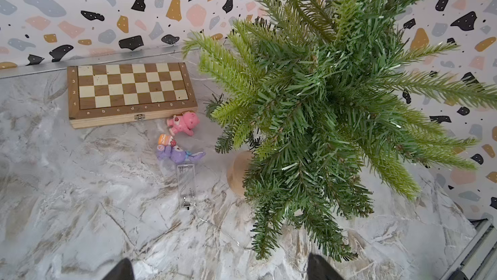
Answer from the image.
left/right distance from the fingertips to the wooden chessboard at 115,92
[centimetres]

21.3 to the left

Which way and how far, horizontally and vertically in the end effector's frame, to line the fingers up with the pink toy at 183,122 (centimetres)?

8.3 to the left; 9.7 down

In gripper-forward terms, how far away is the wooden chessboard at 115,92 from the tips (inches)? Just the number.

14.9

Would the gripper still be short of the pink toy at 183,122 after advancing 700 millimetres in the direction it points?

no

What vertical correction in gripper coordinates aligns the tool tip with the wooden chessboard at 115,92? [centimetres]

4.0 down

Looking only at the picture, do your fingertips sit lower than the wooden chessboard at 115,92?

yes

